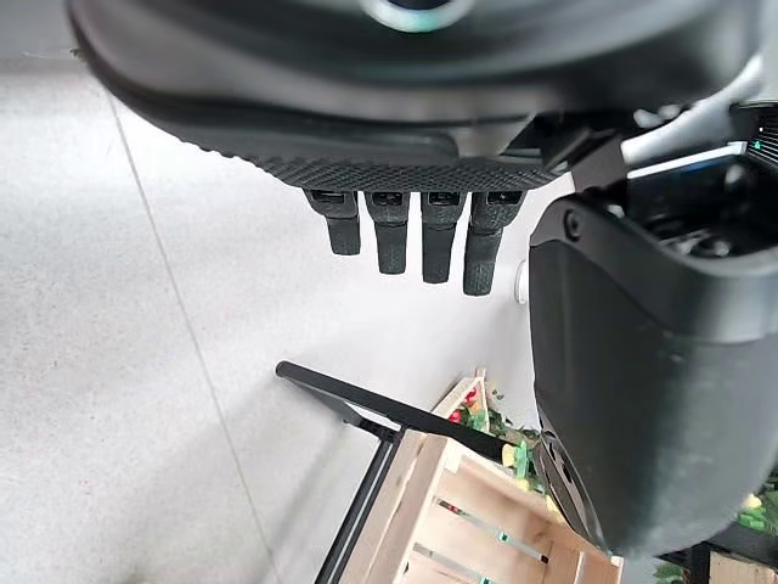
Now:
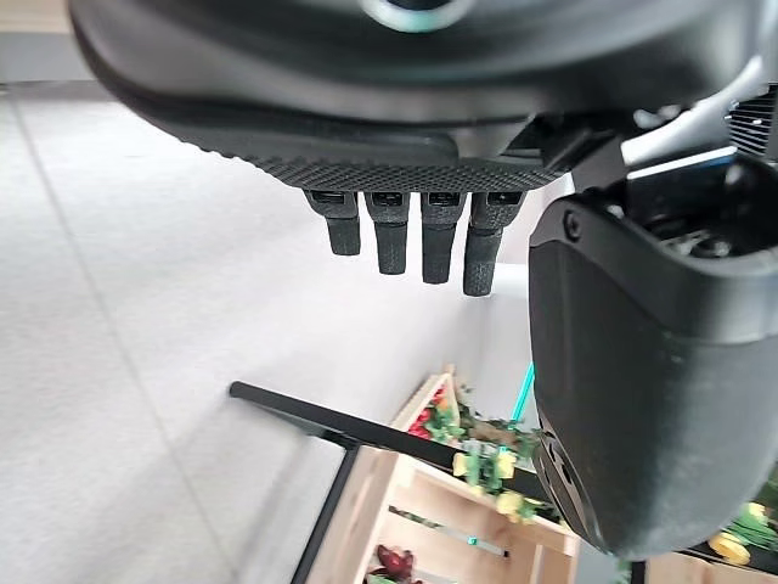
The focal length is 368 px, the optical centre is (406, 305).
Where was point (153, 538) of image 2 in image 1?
[200, 505]
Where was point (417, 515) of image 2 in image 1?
[457, 506]
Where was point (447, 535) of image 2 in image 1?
[486, 532]
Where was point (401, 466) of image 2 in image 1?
[450, 450]
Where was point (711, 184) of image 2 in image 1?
on the gripper
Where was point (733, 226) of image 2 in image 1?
on the gripper
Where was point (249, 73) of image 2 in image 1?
on the gripper
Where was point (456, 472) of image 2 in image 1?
[505, 462]
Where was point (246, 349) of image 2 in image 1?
[294, 331]
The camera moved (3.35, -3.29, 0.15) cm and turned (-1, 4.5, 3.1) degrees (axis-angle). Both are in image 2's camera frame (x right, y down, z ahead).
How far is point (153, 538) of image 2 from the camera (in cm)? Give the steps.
Match in image 1: (200, 505)
Lens distortion: small
Without the rotation = (200, 505) rotated by (1, -4.5, -3.1) degrees = (174, 518)
Parallax in x = 174 − 153 = 21 px
Pixels from centre = 174 − 406 = -232 px
Depth = (focal length × move right − pixels from centre × move ahead) ÷ parallax = (368 × 3.35 − (-232) × 0.15) ÷ 21 = (1232.8 − (-34.8)) ÷ 21 = 1267.6 ÷ 21 = 60.4 cm
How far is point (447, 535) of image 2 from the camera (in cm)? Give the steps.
Match in image 1: (486, 532)
Lens distortion: small
Without the rotation = (486, 532) rotated by (1, -4.5, -3.1) degrees = (467, 516)
Parallax in x = 467 − 447 = 20 px
Pixels from centre = 467 − 406 = 61 px
Depth = (focal length × move right − pixels from centre × move ahead) ÷ parallax = (368 × 3.35 − 61 × 0.15) ÷ 20 = (1232.8 − 9.15) ÷ 20 = 1223.65 ÷ 20 = 61.2 cm
